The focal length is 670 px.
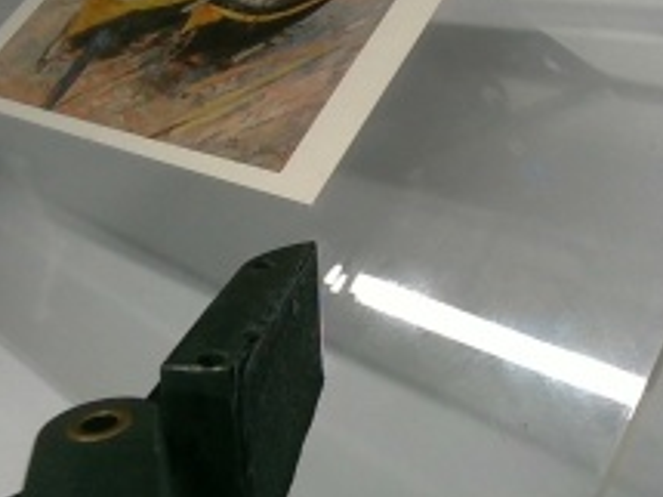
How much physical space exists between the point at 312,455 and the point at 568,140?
11.7cm

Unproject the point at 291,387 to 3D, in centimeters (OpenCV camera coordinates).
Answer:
(-0.5, 1.8, 8.8)

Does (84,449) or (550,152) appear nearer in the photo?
(84,449)

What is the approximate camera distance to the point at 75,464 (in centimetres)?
6.6

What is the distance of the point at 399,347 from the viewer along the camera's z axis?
0.183m

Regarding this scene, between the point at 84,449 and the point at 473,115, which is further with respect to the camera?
the point at 473,115

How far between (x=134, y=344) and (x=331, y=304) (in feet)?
0.242

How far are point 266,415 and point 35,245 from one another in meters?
0.247

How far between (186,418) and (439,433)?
103mm

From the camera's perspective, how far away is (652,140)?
0.181m

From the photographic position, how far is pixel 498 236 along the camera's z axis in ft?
0.623

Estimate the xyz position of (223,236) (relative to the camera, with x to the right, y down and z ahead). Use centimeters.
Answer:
(-3.6, -0.4, 24.6)

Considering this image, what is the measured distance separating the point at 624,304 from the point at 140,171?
0.675 feet

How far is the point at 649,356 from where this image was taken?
0.148 m

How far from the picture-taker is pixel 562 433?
0.148 meters

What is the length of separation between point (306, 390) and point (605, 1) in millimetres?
189

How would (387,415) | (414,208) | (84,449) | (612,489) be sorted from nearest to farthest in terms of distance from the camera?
(84,449)
(612,489)
(387,415)
(414,208)

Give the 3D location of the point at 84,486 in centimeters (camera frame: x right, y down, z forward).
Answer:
(-2.1, 2.1, 6.4)

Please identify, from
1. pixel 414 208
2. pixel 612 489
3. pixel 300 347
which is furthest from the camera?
pixel 414 208

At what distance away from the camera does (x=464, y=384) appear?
16.7 cm

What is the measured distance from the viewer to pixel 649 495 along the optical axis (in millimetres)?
131

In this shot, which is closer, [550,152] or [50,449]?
[50,449]

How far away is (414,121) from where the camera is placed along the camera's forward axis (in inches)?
9.13
